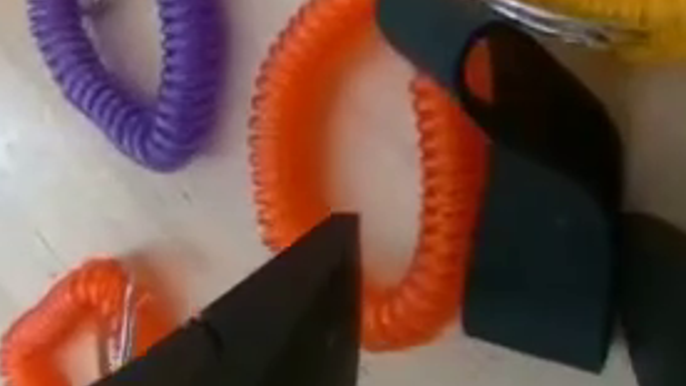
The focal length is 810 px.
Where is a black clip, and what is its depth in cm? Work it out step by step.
Position in the image: (538, 300)
Edge pixels: (476, 1), (580, 368)
Size in pixels = sqrt((580 - 476)**2 + (368 - 1)**2) = 381 px
Physical size ~ 4.6 cm
Distance = focal length * physical size / size in pixels = 810 * 4.6 / 381 = 9.8 cm
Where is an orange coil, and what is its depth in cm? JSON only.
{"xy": [411, 307], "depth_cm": 10.3}
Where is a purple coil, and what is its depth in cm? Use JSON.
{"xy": [157, 130], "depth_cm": 12.8}
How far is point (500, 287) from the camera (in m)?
0.10
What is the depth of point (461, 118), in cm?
9.8
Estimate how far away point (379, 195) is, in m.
0.11
